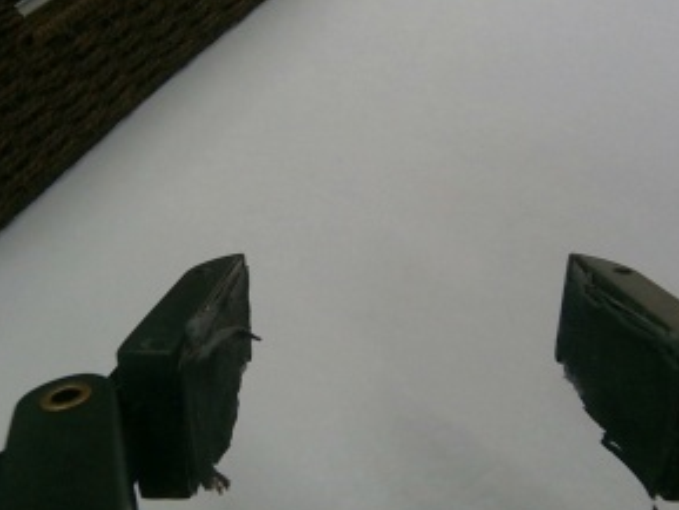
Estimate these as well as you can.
> What is the distance between the camera and pixel 269,341 (mm)? A rough figure will do. Digits only.
221
> Guess how far pixel 670,396 is from the lens. Answer in mm. A rough figure will do. Digits only.
68
> Would you say pixel 59,257 lies more than 470 millimetres from where the camera is? Return a boolean.
False
> Can you tell how far pixel 529,12 is from the camera (mm)? A rough figure will do. Digits only.
289
